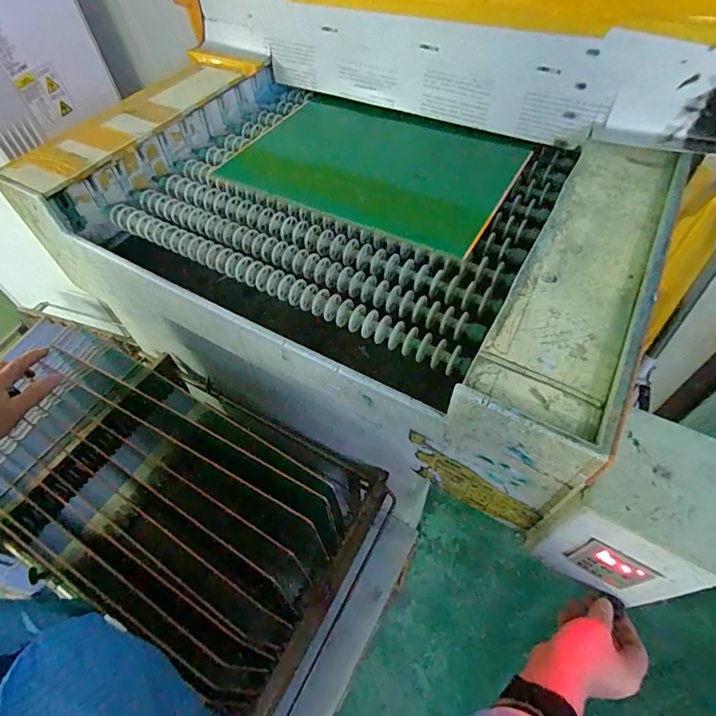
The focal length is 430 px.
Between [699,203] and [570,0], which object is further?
[699,203]

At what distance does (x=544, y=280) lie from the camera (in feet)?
1.678

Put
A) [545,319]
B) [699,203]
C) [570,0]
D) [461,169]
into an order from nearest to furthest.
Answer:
[545,319] → [570,0] → [699,203] → [461,169]

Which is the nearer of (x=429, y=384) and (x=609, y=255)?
(x=609, y=255)

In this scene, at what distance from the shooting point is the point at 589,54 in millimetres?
635

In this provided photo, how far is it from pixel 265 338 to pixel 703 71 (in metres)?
0.707

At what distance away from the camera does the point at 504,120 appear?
2.515 feet

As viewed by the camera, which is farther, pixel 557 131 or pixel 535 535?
pixel 557 131

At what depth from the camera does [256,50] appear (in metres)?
0.922

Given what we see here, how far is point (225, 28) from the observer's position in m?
0.925

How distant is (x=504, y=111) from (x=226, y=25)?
65.5cm

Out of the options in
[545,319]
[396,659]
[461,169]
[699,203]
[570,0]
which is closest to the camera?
[545,319]

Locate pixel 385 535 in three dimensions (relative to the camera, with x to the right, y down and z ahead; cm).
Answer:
(5.4, 35.3, 88.8)

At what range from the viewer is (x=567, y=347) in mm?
458

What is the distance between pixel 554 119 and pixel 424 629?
51.94 inches

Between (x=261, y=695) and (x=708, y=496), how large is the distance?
1.779 feet

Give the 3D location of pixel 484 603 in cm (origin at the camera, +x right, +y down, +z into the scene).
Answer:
(35.9, 69.5, 128.0)

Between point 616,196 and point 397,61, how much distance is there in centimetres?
48.9

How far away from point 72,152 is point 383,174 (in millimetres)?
593

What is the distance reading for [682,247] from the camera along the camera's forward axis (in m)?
0.763

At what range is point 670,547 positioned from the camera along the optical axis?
0.386m

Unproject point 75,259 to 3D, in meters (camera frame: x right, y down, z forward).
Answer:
(-0.524, -0.184, 0.774)

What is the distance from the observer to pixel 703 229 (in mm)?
738
